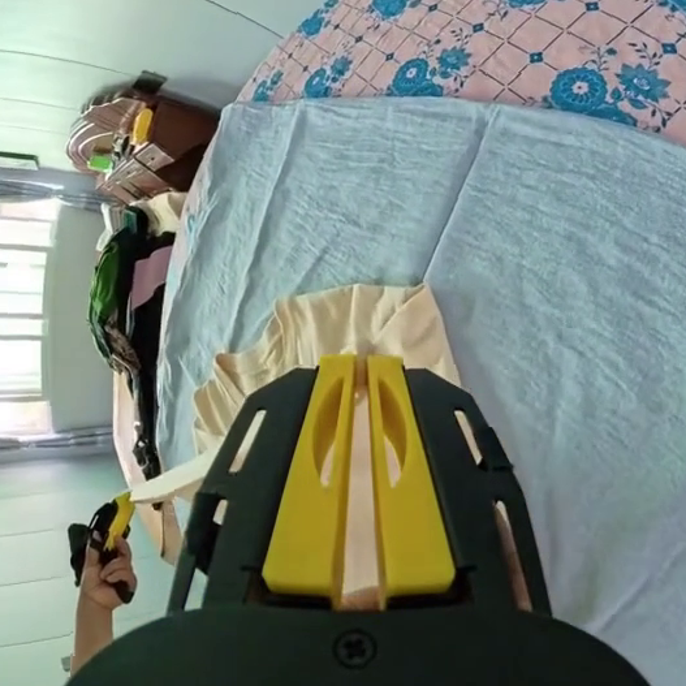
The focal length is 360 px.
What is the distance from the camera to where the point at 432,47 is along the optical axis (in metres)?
0.318

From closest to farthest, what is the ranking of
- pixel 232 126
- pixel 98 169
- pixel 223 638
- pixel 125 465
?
pixel 223 638
pixel 232 126
pixel 98 169
pixel 125 465

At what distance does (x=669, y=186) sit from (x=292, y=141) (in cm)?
45.6

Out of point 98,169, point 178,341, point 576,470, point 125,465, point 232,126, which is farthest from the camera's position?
point 125,465

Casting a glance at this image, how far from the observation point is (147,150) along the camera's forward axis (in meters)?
1.114

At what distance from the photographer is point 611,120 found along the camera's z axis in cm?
20.0

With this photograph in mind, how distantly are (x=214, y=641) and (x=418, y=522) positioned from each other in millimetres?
43

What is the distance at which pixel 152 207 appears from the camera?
1729 millimetres

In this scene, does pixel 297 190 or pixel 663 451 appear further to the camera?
pixel 297 190

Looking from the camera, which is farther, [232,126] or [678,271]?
[232,126]

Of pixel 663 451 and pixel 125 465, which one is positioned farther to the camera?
pixel 125 465

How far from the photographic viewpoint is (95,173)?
238.6cm

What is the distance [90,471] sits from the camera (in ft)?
10.047

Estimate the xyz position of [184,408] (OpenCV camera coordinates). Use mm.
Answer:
(-343, 134, 733)

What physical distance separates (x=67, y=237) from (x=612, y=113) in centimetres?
365.7

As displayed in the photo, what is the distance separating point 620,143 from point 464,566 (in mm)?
294

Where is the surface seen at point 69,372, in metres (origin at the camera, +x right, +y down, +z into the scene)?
(-2.669, 0.238, 2.974)

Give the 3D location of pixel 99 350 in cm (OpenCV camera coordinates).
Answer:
(-129.5, 1.9, 169.6)

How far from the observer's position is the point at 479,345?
0.278 metres

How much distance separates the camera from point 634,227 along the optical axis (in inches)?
7.58

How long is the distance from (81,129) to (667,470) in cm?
203.4

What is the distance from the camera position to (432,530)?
0.063 m

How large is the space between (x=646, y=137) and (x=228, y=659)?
0.335m
